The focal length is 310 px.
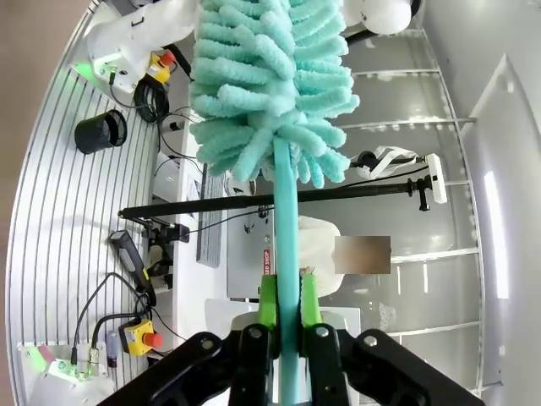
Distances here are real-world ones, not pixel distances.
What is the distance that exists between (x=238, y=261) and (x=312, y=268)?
0.666 metres

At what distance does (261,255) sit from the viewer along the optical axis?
1029mm

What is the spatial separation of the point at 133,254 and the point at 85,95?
16.00 inches

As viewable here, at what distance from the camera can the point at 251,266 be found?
1043 mm

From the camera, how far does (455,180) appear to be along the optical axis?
2.253m

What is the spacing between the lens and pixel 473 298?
2033mm

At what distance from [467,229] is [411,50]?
72.47 inches

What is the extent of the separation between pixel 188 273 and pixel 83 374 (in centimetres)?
43.6

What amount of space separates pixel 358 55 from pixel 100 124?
2.837 metres

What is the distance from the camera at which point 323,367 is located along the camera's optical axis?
8.8cm

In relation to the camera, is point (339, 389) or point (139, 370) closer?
point (339, 389)

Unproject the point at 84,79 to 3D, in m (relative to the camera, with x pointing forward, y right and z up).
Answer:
(0.579, -0.436, 0.301)

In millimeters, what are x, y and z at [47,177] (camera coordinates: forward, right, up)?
(495, -446, 61)

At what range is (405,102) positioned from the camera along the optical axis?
249.6 centimetres

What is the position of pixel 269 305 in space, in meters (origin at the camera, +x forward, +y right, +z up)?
(0.119, -0.001, -0.039)

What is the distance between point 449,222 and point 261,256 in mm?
1899

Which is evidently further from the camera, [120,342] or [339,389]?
[120,342]

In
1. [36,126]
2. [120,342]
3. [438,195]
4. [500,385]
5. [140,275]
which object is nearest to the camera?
[438,195]

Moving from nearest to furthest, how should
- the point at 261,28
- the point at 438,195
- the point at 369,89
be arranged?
the point at 261,28 < the point at 438,195 < the point at 369,89

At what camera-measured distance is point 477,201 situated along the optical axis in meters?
2.290

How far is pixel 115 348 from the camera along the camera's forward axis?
607 mm

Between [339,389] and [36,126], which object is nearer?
[339,389]

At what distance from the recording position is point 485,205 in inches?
84.94
